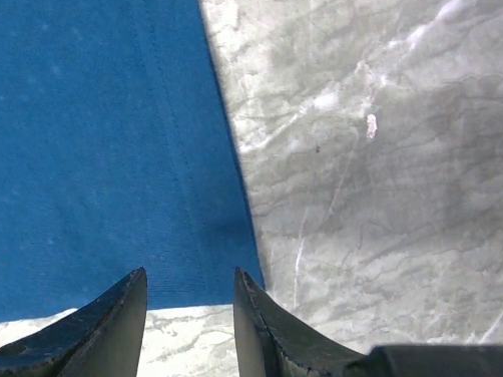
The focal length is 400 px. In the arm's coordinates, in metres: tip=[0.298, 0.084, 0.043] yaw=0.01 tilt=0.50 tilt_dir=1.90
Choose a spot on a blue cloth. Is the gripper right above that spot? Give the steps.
Blue cloth: at (55, 157)
Going straight down, the gripper lands at: (203, 244)
Error right in the picture ≈ -0.066 m
Error up in the picture ≈ 0.037 m
Picture right, in the arm's axes = (cos(yaw), sin(yaw)) = (cos(0.01), sin(0.01)) = (1.000, 0.010)
Picture up, in the arm's axes = (-sin(yaw), cos(yaw)) = (-0.010, 1.000)
Move = error right × picture right + error up × picture up = -0.066 × (1.000, 0.010) + 0.037 × (-0.010, 1.000) = (-0.066, 0.036) m
Target = tip + move = (0.298, 0.084) + (-0.066, 0.036) = (0.232, 0.120) m
Distance to move = √((-0.066)² + 0.036²) = 0.075 m
Lined up (within 0.02 m)? 0.075 ≥ 0.02, so no
